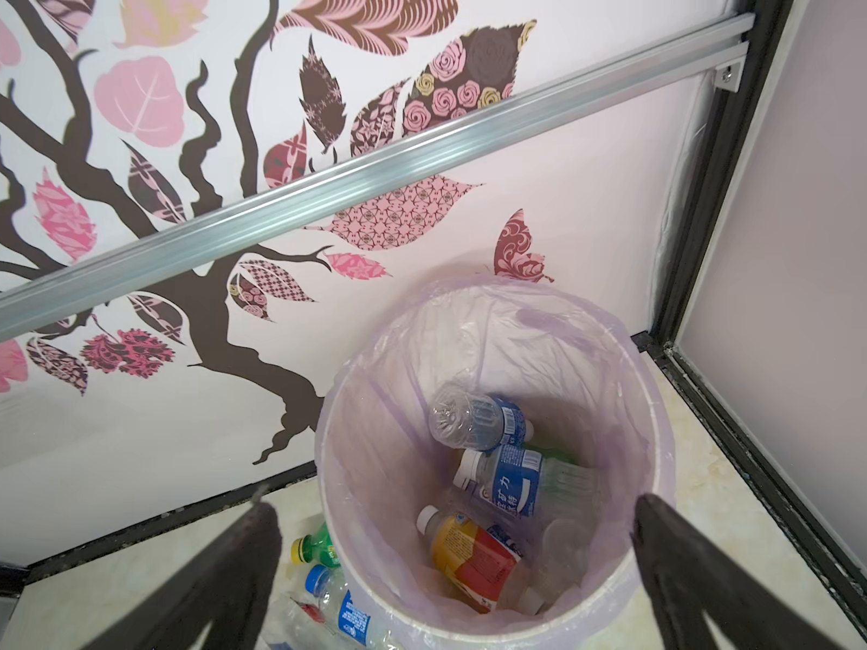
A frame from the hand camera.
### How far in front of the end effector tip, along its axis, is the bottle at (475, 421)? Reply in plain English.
It's 28.5 centimeters.

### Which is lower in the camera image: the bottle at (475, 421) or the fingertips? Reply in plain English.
In the camera image, the fingertips appear lower than the bottle at (475, 421).

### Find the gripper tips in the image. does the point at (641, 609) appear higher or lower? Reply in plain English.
In the image, the point at (641, 609) appears lower than the gripper tips.

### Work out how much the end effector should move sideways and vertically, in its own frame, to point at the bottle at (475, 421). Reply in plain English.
It's 3.0 centimeters right and 23.5 centimeters down in the gripper's frame.

